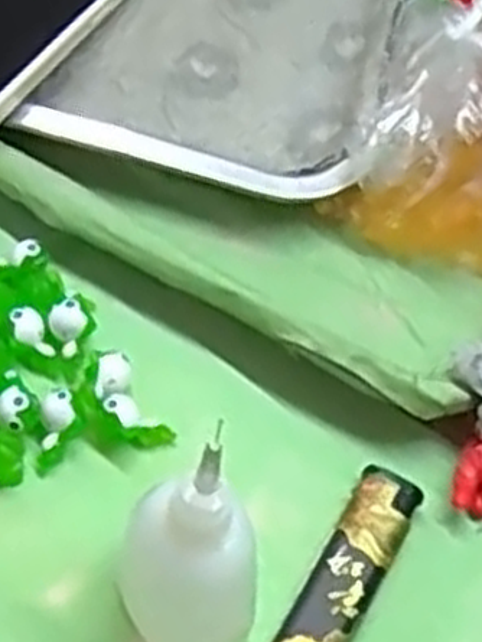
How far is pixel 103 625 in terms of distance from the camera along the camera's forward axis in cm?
32.4

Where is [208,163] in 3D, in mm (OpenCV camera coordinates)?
(-12, -59, 406)

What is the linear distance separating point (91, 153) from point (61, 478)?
0.127 m

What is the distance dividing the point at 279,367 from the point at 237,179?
0.075 m

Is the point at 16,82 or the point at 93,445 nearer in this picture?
the point at 93,445

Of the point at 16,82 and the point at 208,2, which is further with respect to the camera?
the point at 208,2

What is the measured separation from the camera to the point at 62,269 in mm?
389

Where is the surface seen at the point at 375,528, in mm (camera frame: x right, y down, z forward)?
(41, 63, 339)

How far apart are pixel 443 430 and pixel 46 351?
0.137m

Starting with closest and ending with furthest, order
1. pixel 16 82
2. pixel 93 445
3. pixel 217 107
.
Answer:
pixel 93 445, pixel 16 82, pixel 217 107

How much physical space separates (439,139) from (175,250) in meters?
0.100

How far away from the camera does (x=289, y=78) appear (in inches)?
17.58

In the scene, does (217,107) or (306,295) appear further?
(217,107)

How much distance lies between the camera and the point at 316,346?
355 millimetres

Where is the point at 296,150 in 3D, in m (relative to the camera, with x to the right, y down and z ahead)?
(0.022, -0.067, 0.431)

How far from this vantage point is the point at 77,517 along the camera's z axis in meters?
0.339

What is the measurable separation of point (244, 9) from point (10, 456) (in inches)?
9.02

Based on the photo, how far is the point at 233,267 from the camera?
38.8 cm

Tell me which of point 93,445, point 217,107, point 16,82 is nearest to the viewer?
point 93,445

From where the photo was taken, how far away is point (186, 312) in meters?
0.377

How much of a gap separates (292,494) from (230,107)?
0.551ft

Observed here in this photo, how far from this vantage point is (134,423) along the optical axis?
0.352 metres

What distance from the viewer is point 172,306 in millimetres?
379
